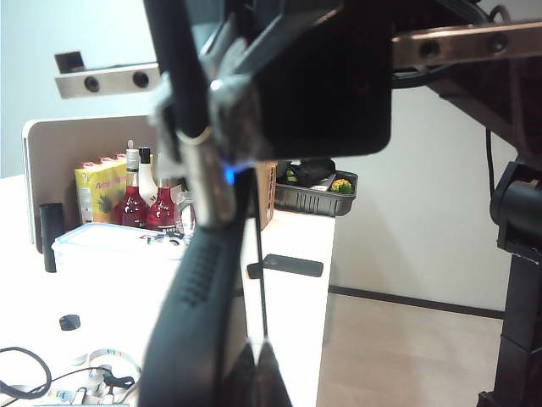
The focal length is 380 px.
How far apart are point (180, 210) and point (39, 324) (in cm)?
40.9

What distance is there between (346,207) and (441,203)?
0.917 meters

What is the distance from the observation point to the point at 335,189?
1.587 m

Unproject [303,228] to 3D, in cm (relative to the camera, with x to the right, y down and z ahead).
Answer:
(9.1, 8.7, 138.2)

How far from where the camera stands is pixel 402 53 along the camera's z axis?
5.23 inches

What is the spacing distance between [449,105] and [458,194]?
49.0cm

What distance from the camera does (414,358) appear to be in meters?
1.859

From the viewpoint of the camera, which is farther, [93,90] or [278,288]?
[278,288]

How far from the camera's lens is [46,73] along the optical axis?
244.8 centimetres

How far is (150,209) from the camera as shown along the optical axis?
40.32 inches

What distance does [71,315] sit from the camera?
0.718 m

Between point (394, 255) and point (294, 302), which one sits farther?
point (394, 255)

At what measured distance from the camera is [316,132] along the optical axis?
0.366ft

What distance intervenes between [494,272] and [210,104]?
8.271ft

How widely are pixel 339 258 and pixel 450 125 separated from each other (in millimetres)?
987

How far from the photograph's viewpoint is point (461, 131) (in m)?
2.059

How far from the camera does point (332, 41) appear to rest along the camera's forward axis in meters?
0.113

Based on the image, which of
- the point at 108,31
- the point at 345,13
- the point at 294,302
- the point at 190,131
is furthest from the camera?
the point at 108,31

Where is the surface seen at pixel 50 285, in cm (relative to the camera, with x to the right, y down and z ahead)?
(-50.7, 18.0, 86.0)

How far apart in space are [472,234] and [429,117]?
0.707 metres

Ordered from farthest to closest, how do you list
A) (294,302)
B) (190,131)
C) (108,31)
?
(108,31), (294,302), (190,131)

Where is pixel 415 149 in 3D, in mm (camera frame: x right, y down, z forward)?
(757, -302, 2130)

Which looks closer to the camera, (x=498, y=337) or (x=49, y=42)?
(x=498, y=337)
